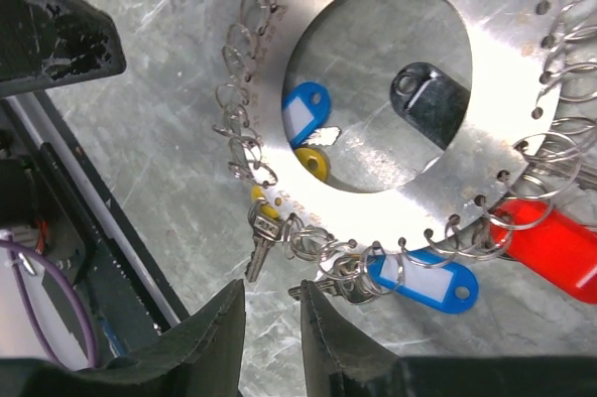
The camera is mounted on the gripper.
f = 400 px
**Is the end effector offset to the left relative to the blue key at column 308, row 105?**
Yes

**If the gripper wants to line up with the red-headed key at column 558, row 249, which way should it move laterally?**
Right

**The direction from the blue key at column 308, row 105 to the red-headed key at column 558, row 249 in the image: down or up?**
Down

